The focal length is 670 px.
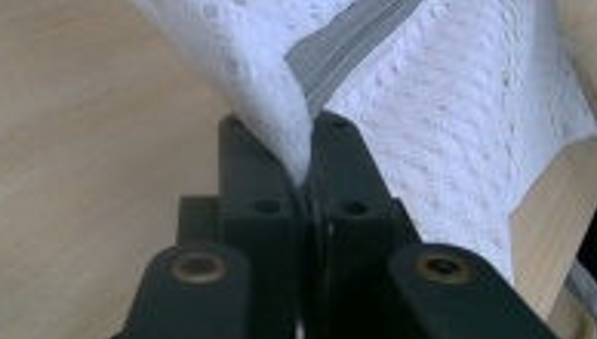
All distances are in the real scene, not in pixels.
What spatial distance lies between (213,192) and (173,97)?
26 mm

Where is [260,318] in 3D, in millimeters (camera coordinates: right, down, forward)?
(-5, 17, 80)

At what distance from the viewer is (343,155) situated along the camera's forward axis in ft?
0.313

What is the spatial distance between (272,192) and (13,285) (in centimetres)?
6.6

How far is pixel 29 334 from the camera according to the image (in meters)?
0.123

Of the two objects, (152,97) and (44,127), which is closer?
(44,127)

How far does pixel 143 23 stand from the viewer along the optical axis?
0.531 ft

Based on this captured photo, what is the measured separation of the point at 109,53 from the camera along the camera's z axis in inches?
5.99

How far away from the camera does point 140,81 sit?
0.157 metres

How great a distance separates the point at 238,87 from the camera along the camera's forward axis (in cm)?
9.5

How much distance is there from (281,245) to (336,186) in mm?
11

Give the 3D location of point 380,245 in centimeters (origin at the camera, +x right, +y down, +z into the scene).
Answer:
(0.9, 0.9, 8.0)

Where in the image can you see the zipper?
(398, 7)

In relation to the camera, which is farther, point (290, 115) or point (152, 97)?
point (152, 97)

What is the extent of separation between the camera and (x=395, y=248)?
79mm

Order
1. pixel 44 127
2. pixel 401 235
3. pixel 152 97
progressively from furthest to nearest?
pixel 152 97, pixel 44 127, pixel 401 235

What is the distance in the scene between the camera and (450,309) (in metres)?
0.067
